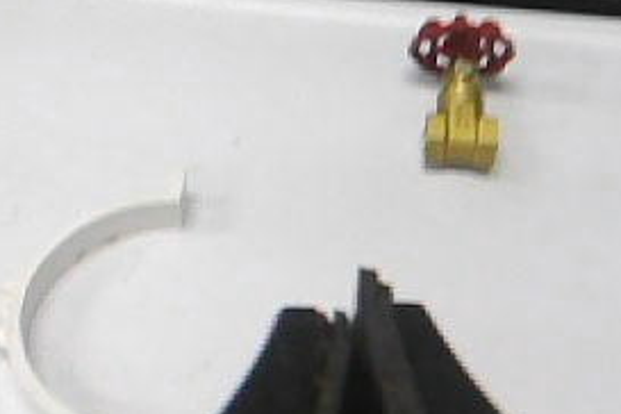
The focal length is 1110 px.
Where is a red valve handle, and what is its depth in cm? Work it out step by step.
Position in the image: (478, 42)
Edges: (413, 41), (513, 45)
Span in the image = sqrt((513 - 413)^2 + (45 - 41)^2) = 100 px
True span: about 5.0 cm
Distance = focal length * true span / span in the image = 1110 * 5.0 / 100 = 55.5 cm
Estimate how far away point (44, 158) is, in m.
0.523
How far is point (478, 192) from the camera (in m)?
0.525
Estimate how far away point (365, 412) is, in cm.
11.4
